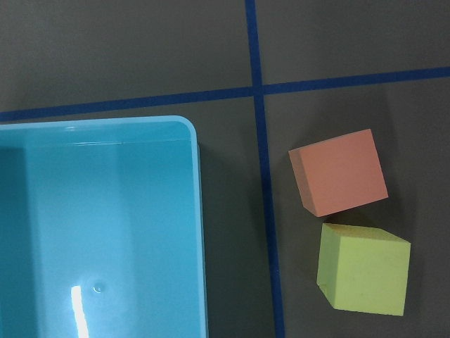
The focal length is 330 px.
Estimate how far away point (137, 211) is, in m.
0.340
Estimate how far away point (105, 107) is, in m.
0.339
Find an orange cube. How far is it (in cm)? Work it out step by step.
Position in the image: (338, 174)
Opposite edges: (329, 139), (348, 208)
Apparent size = √((348 − 329)² + (208 − 139)²) = 72 px
Real size ≈ 6.0 cm
Distance = focal length × real size / apparent size = 330 × 6.0 / 72 = 27.5 cm
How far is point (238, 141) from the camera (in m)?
0.335
